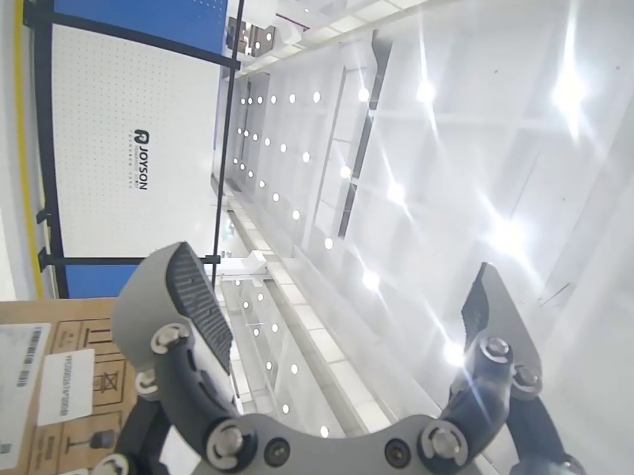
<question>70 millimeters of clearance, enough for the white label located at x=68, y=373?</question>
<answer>yep</answer>
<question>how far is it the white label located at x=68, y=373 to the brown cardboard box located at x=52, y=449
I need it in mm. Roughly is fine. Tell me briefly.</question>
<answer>About 49 millimeters apart.</answer>
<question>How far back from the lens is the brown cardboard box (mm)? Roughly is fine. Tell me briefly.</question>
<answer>Roughly 151 millimeters.</answer>
